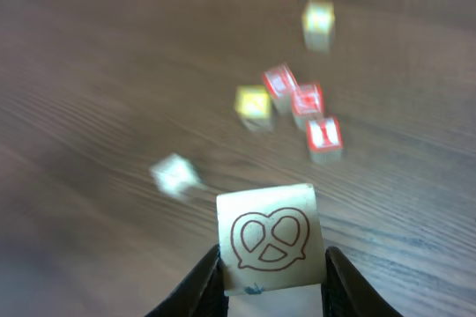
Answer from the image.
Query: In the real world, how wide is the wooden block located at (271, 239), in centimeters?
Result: 3.1 centimeters
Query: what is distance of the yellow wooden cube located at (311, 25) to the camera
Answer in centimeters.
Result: 34.7 centimeters
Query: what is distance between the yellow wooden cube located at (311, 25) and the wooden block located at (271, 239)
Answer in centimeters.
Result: 32.2 centimeters
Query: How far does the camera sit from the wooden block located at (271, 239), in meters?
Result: 0.089 meters
